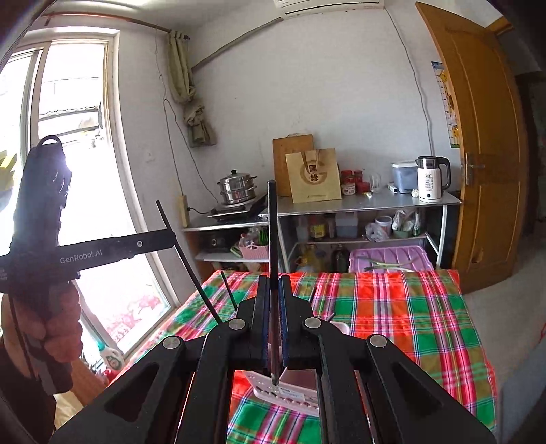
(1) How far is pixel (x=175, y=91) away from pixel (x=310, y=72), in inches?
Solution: 40.9
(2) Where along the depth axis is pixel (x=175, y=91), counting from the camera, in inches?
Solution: 49.6
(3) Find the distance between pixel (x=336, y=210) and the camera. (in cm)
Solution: 108.6
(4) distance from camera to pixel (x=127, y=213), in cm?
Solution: 115.1
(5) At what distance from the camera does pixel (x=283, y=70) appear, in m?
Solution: 1.254
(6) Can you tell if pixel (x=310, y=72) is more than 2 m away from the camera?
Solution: no
